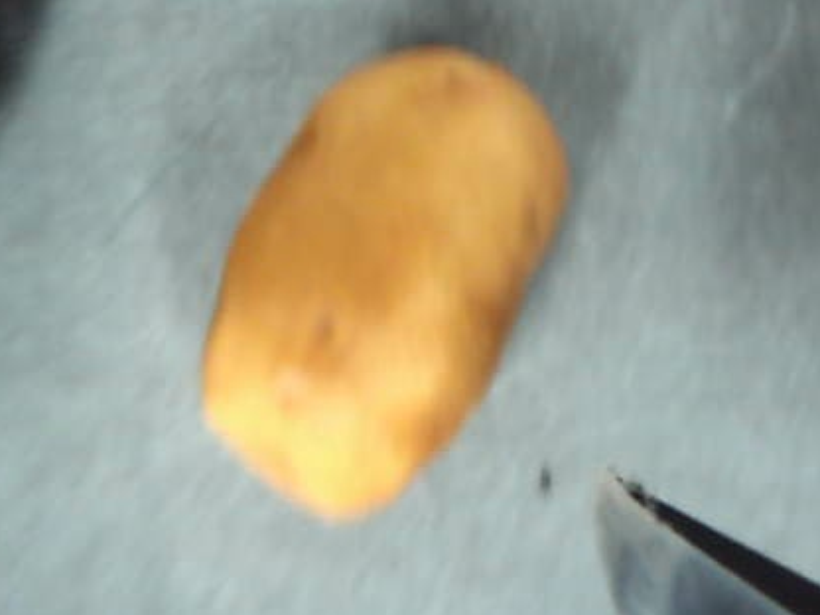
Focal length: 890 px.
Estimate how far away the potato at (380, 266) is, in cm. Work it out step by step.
Actual size ≈ 9.2 cm
Edges: (282, 493), (472, 55)
Size in pixels = √((472 - 282)² + (493 - 55)²) = 477 px
Distance from the camera = focal length × actual size / size in pixels = 890 × 9.2 / 477 = 17.2 cm
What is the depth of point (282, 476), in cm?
17.4
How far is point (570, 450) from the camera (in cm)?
20.7
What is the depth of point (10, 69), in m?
0.24
